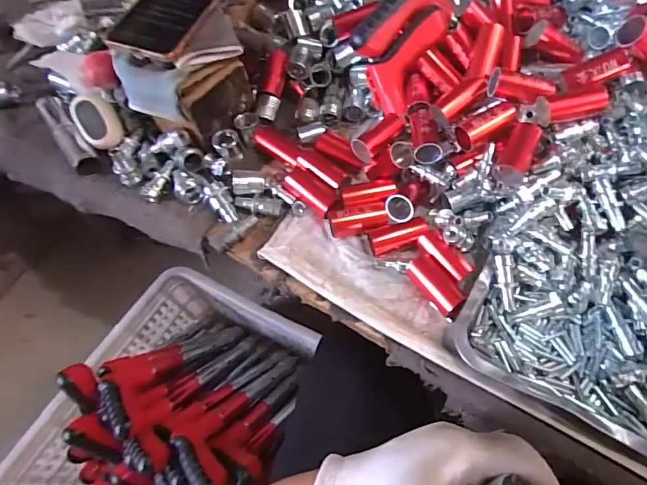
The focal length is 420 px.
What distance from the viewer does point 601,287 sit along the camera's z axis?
36.9 cm

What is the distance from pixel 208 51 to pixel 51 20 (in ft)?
1.039

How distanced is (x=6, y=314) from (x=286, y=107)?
1.034m

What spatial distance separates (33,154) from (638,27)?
67.6 cm

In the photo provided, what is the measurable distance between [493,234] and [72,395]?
2.202 ft

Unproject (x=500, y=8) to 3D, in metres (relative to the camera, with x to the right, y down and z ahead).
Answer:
(0.216, -0.285, 0.468)

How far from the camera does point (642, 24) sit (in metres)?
0.347

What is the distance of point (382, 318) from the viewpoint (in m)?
0.413

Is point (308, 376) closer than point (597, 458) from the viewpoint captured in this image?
No

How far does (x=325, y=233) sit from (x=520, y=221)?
0.677ft

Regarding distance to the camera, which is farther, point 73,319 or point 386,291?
point 73,319

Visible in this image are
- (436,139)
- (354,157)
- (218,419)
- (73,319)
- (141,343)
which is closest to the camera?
(436,139)

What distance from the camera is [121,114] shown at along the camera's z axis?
1.796ft

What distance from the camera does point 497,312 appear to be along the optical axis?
1.296ft

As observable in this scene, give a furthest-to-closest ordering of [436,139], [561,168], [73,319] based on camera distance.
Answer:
[73,319] → [436,139] → [561,168]

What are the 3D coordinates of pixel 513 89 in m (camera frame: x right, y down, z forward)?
(0.196, -0.158, 0.399)

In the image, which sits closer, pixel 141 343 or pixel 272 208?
pixel 272 208

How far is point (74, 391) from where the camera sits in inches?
28.07

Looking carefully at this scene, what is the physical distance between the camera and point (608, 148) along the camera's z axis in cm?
38.0

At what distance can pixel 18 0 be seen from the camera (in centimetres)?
70.0

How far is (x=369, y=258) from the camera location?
44.6 centimetres

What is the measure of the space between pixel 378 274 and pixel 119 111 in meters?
0.377

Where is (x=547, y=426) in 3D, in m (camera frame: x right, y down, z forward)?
(0.199, 0.161, 0.357)
